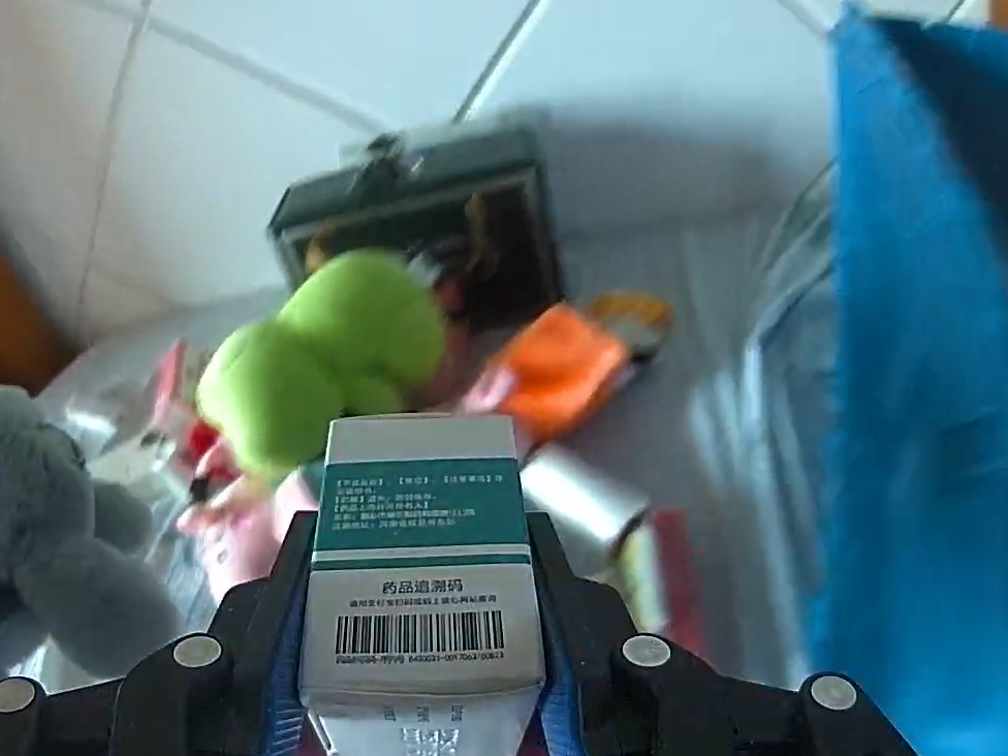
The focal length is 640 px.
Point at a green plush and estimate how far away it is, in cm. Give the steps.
Pixel: (356, 341)
Edges: (227, 441), (427, 288)
Span in the image = √((427 - 227)² + (441 - 288)²) = 252 px
Actual span ≈ 19.3 cm
Depth = focal length · actual span / span in the image = 640 · 19.3 / 252 = 49.0 cm
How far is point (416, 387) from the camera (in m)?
0.51
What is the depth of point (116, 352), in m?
0.90
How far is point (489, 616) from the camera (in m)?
0.09
